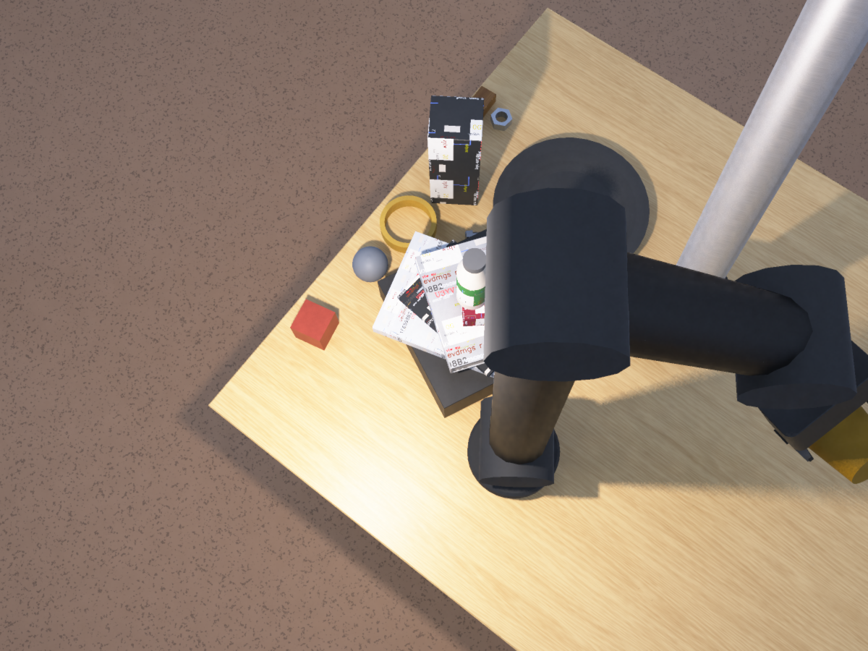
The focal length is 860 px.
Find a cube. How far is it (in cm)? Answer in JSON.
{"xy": [315, 325], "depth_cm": 131.2}
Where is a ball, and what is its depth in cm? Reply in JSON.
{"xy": [369, 264], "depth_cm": 133.7}
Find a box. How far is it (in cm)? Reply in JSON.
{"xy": [455, 149], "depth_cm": 125.4}
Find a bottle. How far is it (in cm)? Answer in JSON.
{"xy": [471, 279], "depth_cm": 110.5}
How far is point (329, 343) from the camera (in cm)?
135.6
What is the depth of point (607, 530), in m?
1.259
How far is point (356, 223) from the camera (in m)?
2.292
